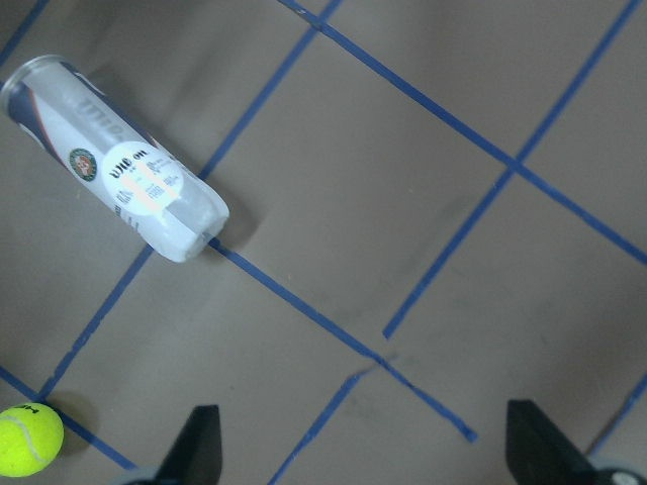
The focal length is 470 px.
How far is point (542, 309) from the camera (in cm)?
46.4
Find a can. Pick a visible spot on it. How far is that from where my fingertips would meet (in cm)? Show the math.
Where the fingertips would meet: pixel (360, 413), depth ≈ 16.0 cm
Can: pixel (116, 172), depth ≈ 39.5 cm
Forward = object depth - fingertip depth = 39.5 - 16.0 = 23.5 cm
Right of the fingertips ≈ -18.8 cm
Down from the fingertips ≈ -11.8 cm
Straight-line distance = √(forward² + right² + down²) = √(23.5² + (-18.8)² + (-11.8)²) = 32.3 cm
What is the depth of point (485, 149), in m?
0.462
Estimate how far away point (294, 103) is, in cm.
46.5
